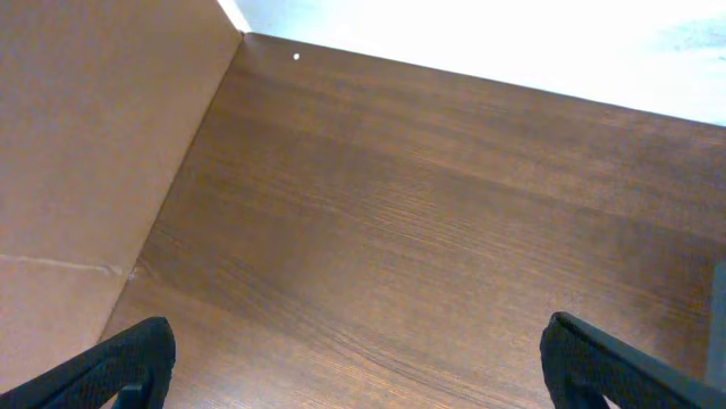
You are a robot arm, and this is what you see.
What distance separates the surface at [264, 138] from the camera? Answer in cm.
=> 56.5 cm
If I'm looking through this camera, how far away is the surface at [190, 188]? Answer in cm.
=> 56.3 cm
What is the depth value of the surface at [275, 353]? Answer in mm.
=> 473 mm
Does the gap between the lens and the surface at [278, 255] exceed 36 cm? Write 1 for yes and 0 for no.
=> 1
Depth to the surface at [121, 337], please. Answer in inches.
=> 3.2 in
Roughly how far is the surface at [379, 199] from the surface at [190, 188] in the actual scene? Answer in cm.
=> 29.4 cm
